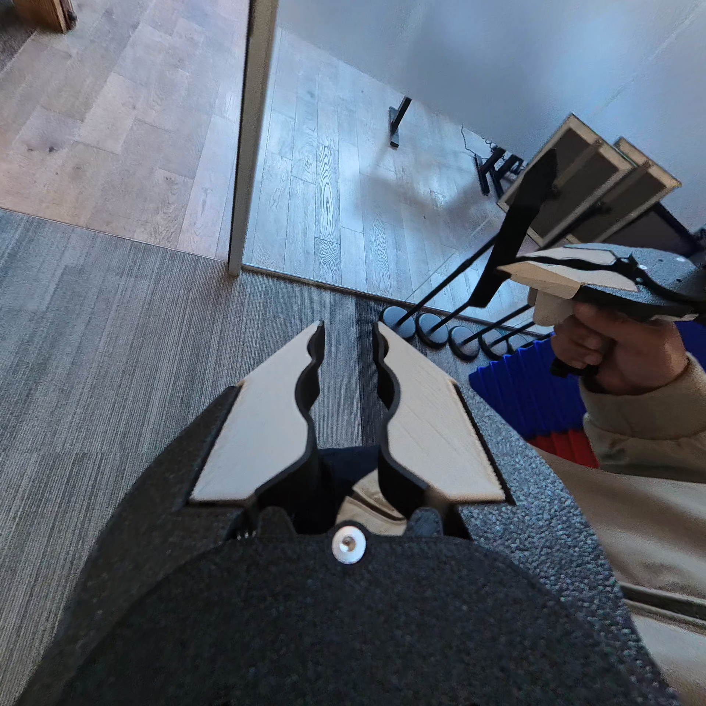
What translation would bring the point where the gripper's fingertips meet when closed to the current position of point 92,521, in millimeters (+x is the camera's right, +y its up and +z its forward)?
(-804, -536, 761)

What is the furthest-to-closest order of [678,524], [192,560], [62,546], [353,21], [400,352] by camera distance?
1. [62,546]
2. [353,21]
3. [678,524]
4. [400,352]
5. [192,560]

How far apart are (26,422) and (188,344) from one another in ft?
1.715

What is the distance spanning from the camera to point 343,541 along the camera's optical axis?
0.053 meters

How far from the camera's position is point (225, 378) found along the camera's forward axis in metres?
1.240

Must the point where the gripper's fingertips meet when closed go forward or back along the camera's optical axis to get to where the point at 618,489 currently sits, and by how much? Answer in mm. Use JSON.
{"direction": "forward", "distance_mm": 119}

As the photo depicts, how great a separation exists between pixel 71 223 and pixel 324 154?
1.571 metres

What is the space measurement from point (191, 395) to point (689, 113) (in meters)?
1.908

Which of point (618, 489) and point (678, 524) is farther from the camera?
point (618, 489)

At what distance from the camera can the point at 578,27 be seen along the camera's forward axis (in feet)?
2.447

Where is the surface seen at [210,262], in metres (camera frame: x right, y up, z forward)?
(-0.679, 0.431, 1.415)

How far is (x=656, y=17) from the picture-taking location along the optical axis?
731 millimetres

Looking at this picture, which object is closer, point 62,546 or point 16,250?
point 62,546

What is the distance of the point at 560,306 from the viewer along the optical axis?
0.259 metres

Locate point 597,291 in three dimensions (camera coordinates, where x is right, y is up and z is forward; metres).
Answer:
(0.184, 0.047, 0.223)

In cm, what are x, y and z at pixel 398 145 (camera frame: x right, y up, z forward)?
(38.7, 178.7, 254.5)

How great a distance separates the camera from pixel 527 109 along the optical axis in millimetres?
901

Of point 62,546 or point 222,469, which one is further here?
point 62,546

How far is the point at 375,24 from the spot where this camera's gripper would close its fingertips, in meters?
0.966

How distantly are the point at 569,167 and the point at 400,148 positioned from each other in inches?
81.65

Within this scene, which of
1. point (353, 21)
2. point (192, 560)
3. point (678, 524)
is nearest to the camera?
point (192, 560)

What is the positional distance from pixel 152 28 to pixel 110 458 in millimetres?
2617

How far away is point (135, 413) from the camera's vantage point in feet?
3.493

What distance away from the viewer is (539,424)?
140.2cm

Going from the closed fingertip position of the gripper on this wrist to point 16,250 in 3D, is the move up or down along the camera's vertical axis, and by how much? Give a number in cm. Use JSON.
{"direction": "up", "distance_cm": 37.0}

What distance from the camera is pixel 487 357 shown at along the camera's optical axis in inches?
77.79
